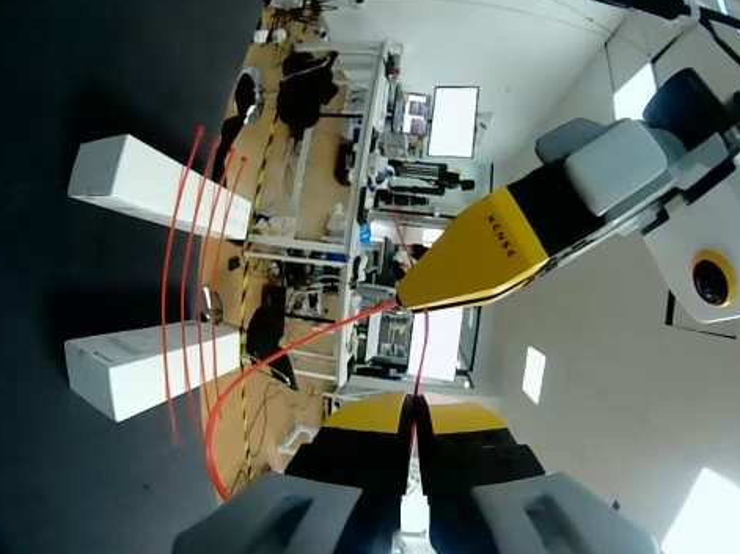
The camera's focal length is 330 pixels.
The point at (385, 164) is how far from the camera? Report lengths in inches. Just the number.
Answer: 79.2
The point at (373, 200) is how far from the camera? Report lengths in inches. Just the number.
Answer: 82.1
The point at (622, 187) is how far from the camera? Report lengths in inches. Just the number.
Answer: 2.9
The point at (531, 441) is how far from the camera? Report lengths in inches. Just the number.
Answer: 121.6
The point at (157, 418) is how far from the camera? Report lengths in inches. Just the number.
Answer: 17.1
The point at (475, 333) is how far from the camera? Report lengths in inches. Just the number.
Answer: 240.8
